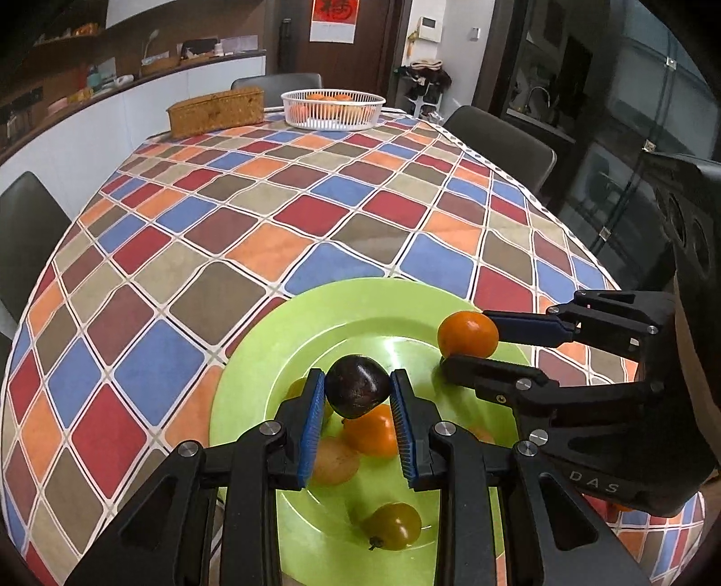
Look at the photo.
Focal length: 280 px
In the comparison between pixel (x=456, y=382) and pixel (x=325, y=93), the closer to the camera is pixel (x=456, y=382).
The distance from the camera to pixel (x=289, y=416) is 3.5 inches.
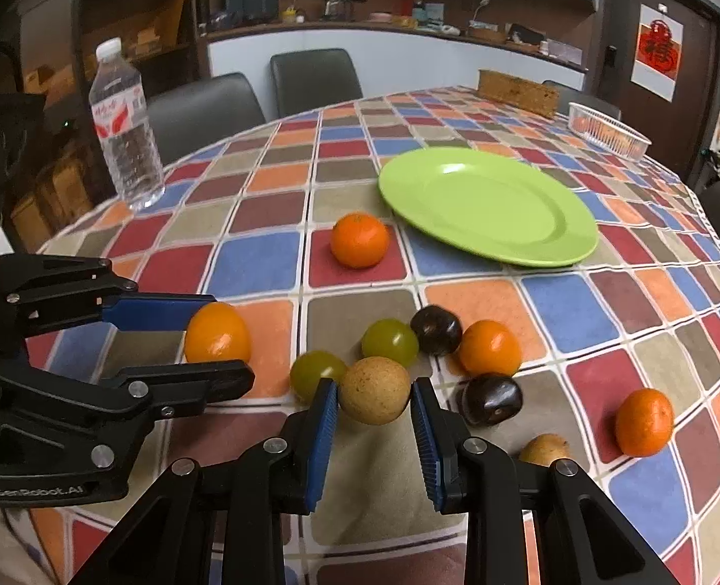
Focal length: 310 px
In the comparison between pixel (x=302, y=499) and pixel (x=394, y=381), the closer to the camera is pixel (x=302, y=499).
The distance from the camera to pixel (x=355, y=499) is 4.6 inches.
